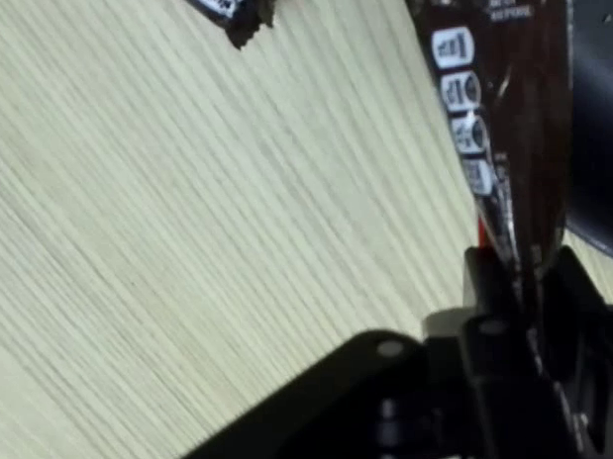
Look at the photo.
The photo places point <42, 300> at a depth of 12 inches.
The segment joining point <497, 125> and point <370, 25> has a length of 4 inches.
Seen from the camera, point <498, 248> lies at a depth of 6 inches.
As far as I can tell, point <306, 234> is 11 inches from the camera.
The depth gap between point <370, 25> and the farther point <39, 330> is 3 inches.
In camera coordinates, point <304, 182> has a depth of 10 inches.
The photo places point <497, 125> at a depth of 5 inches.
